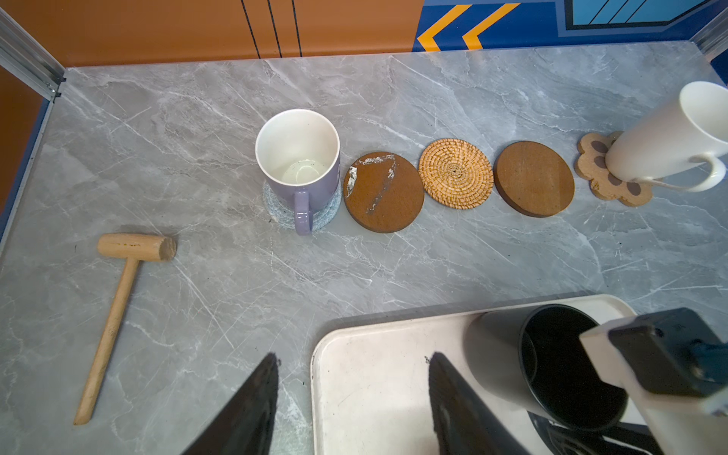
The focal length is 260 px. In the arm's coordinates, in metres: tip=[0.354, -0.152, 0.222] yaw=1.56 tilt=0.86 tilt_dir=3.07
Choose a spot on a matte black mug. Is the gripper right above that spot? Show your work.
Matte black mug: pixel (559, 367)
Going straight down, the gripper lands at: (344, 345)
Error right in the image ≈ 0.201 m
Error up in the image ≈ -0.017 m
Image right, in the arm's axes = (cos(yaw), sin(yaw)) = (cos(1.56), sin(1.56)) = (0.011, 1.000)
Image up, in the arm's axes = (-sin(yaw), cos(yaw)) = (-1.000, 0.011)
Move = error right · image right + error up · image up = 0.201 · (0.011, 1.000) + (-0.017) · (-1.000, 0.011) = (0.019, 0.201) m
Target = tip + move = (0.354, -0.152) + (0.019, 0.201) = (0.373, 0.049) m
Distance to move = √(0.019² + 0.201²) = 0.202 m
Lined up (within 0.02 m)? 0.202 ≥ 0.02, so no
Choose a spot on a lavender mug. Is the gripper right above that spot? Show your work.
Lavender mug: pixel (298, 165)
Going straight down, the gripper lands at: (344, 345)
Error right in the image ≈ -0.064 m
Error up in the image ≈ 0.210 m
Image right, in the arm's axes = (cos(yaw), sin(yaw)) = (cos(1.56), sin(1.56)) = (0.011, 1.000)
Image up, in the arm's axes = (-sin(yaw), cos(yaw)) = (-1.000, 0.011)
Move = error right · image right + error up · image up = -0.064 · (0.011, 1.000) + 0.210 · (-1.000, 0.011) = (-0.211, -0.062) m
Target = tip + move = (0.354, -0.152) + (-0.211, -0.062) = (0.143, -0.214) m
Distance to move = √((-0.211)² + (-0.062)²) = 0.220 m
Lined up (within 0.02 m)? 0.220 ≥ 0.02, so no
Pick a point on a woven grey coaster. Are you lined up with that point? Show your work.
Woven grey coaster: pixel (327, 214)
Going straight down, the gripper lands at: (344, 345)
Error right in the image ≈ -0.024 m
Error up in the image ≈ 0.146 m
Image right, in the arm's axes = (cos(yaw), sin(yaw)) = (cos(1.56), sin(1.56)) = (0.011, 1.000)
Image up, in the arm's axes = (-sin(yaw), cos(yaw)) = (-1.000, 0.011)
Move = error right · image right + error up · image up = -0.024 · (0.011, 1.000) + 0.146 · (-1.000, 0.011) = (-0.146, -0.022) m
Target = tip + move = (0.354, -0.152) + (-0.146, -0.022) = (0.208, -0.174) m
Distance to move = √((-0.146)² + (-0.022)²) = 0.148 m
Lined up (within 0.02 m)? 0.148 ≥ 0.02, so no
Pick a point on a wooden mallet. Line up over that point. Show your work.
Wooden mallet: pixel (118, 306)
Going straight down, the gripper lands at: (344, 345)
Error right in the image ≈ -0.246 m
Error up in the image ≈ 0.037 m
Image right, in the arm's axes = (cos(yaw), sin(yaw)) = (cos(1.56), sin(1.56)) = (0.011, 1.000)
Image up, in the arm's axes = (-sin(yaw), cos(yaw)) = (-1.000, 0.011)
Move = error right · image right + error up · image up = -0.246 · (0.011, 1.000) + 0.037 · (-1.000, 0.011) = (-0.040, -0.246) m
Target = tip + move = (0.354, -0.152) + (-0.040, -0.246) = (0.314, -0.398) m
Distance to move = √((-0.040)² + (-0.246)²) = 0.249 m
Already lined up (within 0.02 m)? 0.249 ≥ 0.02, so no
